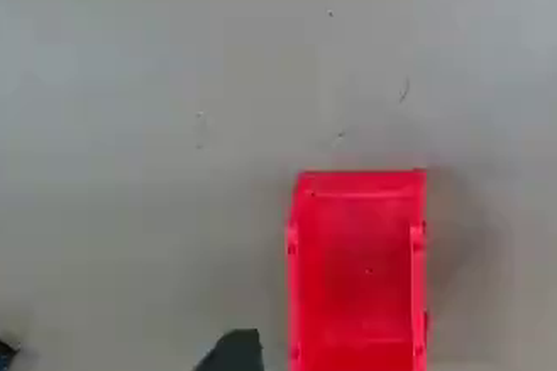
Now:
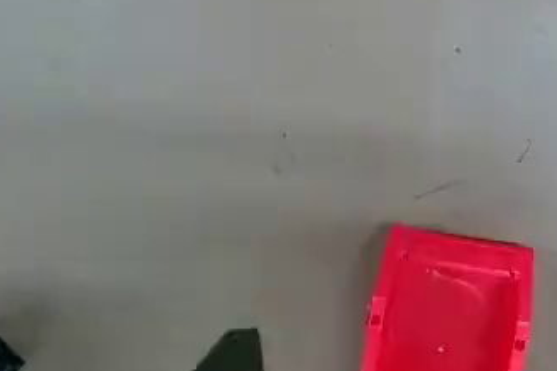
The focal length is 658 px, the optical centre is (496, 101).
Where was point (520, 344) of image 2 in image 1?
[417, 246]
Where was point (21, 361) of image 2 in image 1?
[13, 350]
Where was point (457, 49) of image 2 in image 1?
[330, 12]
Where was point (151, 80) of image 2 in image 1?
[73, 89]
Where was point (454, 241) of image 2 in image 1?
[356, 175]
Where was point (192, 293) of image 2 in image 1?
[147, 265]
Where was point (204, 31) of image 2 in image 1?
[109, 39]
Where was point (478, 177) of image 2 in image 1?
[369, 118]
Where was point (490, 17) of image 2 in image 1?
out of view
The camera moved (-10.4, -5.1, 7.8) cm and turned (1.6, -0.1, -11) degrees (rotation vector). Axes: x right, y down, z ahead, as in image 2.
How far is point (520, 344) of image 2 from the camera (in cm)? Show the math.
Same point in image 1: (417, 246)
Lens distortion: small
With the camera's turn undone = (417, 246) rotated by (-1.6, 0.1, 11) degrees = (390, 247)
Disparity in x = 390 − 520 = -130 px
Pixels from centre = 390 − 496 = -106 px
Depth = (focal length × move right − pixels from centre × move ahead) ÷ disparity = (658 × (-10.4) − (-106) × 7.8) ÷ (-130) = (-6843.2 − (-826.8)) ÷ (-130) = -6016.4 ÷ (-130) = 46.3 cm
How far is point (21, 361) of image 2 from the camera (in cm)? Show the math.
Same point in image 1: (13, 350)
Lens distortion: too large to triangulate
Depth ≈ 52.5 cm
